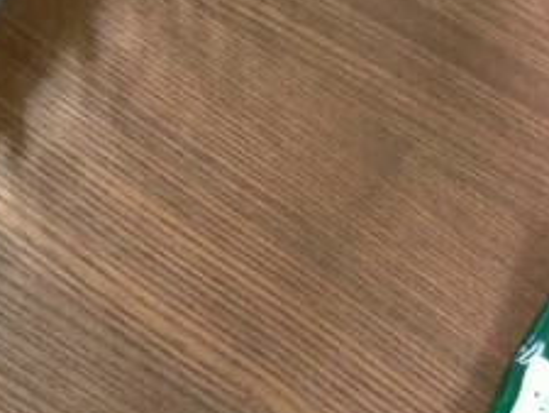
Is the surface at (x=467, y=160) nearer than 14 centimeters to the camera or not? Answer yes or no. No.
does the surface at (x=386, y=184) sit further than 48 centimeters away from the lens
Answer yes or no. No.
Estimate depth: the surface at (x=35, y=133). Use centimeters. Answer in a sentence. The distance from the camera to the surface at (x=35, y=133) is 23.1 centimeters.
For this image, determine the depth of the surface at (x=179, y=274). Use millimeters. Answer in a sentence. The camera is separated from the surface at (x=179, y=274) by 233 millimeters.
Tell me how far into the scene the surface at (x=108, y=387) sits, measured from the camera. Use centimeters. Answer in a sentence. From the lens, the surface at (x=108, y=387) is about 21.9 centimeters away.
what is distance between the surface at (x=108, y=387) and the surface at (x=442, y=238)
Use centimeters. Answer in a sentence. The straight-line distance between the surface at (x=108, y=387) and the surface at (x=442, y=238) is 11.3 centimeters.
